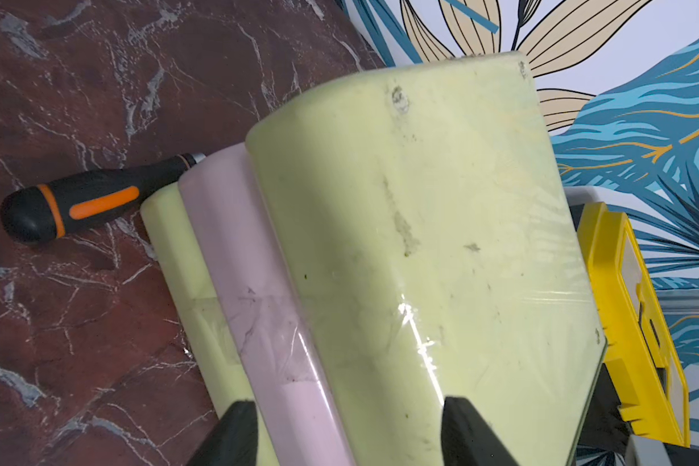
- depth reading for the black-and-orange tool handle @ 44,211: 0.222 meters
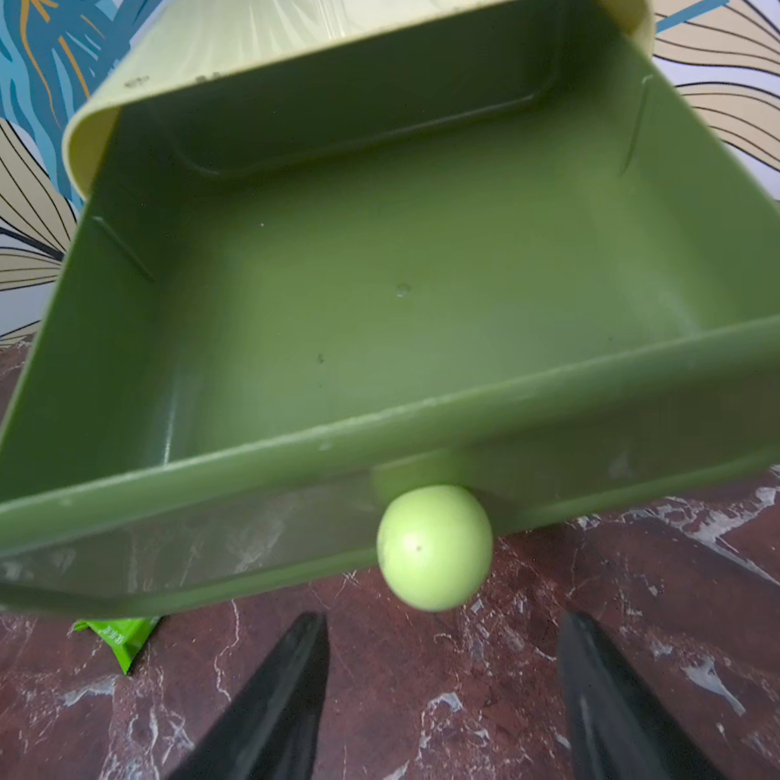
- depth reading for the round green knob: 0.082 meters
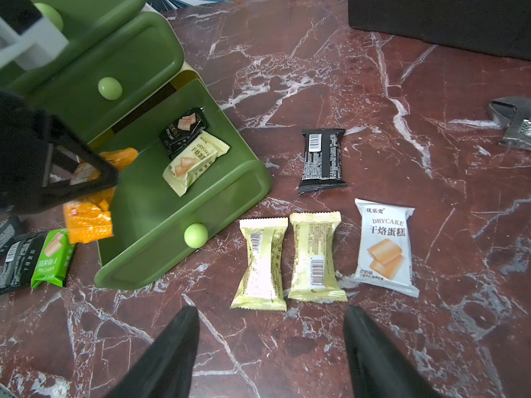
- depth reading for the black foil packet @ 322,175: 0.273 meters
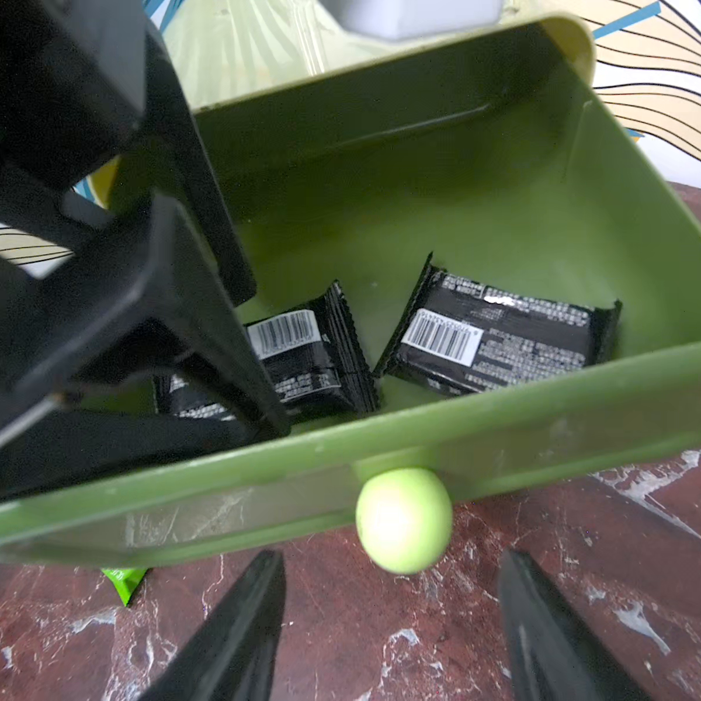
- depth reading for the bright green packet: 0.253 meters
